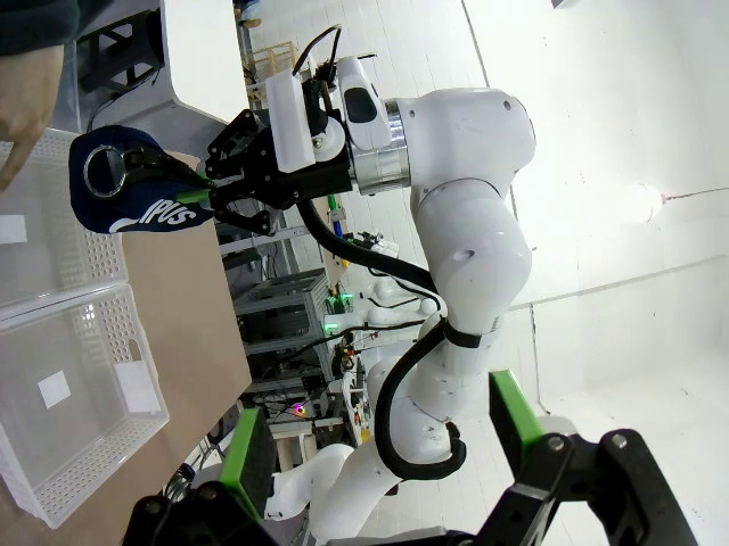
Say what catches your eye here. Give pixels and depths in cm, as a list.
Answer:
- baskets [92,456]: 41.8 cm
- pouch [127,188]: 28.7 cm

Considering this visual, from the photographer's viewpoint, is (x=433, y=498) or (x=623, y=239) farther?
(x=623, y=239)

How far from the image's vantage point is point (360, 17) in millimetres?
3497

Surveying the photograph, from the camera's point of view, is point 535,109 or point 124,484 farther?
point 535,109

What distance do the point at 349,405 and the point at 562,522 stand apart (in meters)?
1.62

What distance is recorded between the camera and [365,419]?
2422 millimetres

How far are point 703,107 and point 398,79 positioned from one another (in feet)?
10.82

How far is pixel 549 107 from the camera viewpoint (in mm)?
3380

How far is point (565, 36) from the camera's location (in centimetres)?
319.9

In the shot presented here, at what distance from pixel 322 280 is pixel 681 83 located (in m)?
4.12

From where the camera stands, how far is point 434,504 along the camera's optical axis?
8.964 ft

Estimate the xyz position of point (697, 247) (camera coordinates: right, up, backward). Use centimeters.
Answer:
(345.0, 33.6, -330.2)

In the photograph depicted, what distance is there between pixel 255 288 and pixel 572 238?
2.86 meters

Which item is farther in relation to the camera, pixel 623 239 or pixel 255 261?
pixel 623 239

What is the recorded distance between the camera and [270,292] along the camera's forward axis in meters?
2.66

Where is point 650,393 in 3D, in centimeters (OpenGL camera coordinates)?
(274.1, -109.1, -320.7)

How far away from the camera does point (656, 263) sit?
3434 millimetres

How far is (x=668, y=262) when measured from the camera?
11.168 ft
